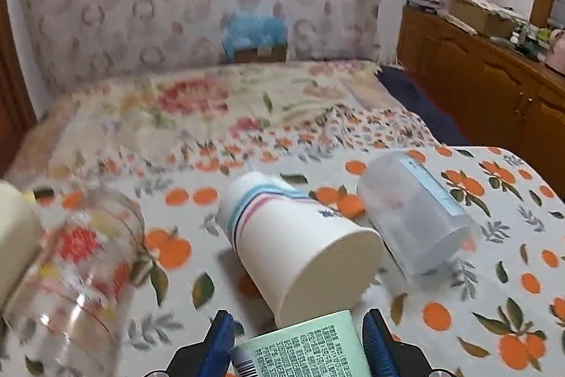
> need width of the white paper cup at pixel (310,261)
5.7 centimetres
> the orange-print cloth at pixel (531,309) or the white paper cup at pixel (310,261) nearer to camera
The white paper cup
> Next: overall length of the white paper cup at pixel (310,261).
9.9 centimetres
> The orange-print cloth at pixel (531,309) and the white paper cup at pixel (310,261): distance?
18.7 centimetres
